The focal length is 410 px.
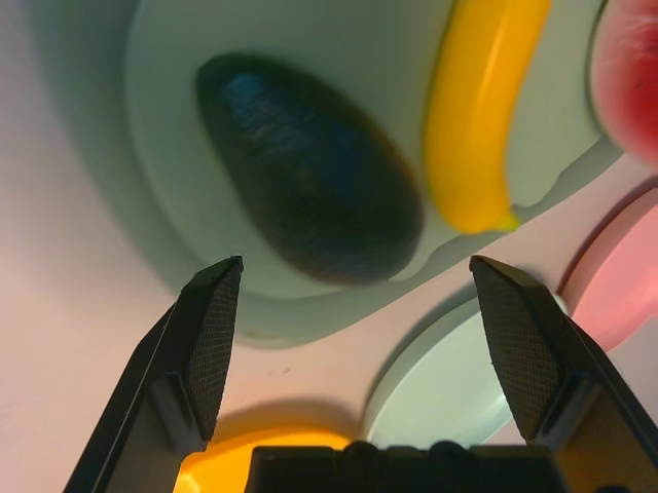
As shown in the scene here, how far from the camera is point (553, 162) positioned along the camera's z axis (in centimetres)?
24.3

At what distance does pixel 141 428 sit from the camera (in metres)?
0.07

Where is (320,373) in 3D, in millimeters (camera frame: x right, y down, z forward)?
(-2, 76, 239)

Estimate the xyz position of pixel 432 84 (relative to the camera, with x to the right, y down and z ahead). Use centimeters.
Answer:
(4.8, -7.2, 18.0)

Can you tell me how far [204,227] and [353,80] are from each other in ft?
0.28

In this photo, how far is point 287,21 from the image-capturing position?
144 millimetres

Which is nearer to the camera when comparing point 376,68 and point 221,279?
point 221,279

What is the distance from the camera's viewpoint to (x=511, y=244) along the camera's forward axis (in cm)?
26.2

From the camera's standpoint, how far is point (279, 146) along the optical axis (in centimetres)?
15.1

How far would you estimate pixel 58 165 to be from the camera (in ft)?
0.44

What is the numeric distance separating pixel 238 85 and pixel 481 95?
9.9 cm

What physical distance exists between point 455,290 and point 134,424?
22.3 cm

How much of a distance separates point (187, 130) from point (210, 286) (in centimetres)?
7.4

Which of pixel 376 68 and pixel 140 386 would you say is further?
pixel 376 68

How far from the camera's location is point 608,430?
0.07 meters

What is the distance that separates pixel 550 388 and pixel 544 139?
0.19m

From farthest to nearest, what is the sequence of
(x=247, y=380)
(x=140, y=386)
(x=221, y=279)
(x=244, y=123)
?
(x=247, y=380), (x=244, y=123), (x=221, y=279), (x=140, y=386)

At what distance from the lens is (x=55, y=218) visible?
0.467 ft

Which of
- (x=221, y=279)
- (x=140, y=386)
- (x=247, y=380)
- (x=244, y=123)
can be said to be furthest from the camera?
(x=247, y=380)

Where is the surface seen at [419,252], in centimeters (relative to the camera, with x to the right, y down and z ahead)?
(5.4, 0.4, 22.9)

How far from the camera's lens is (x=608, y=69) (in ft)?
0.70

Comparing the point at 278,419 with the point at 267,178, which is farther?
the point at 278,419

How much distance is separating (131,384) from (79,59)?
0.10 meters
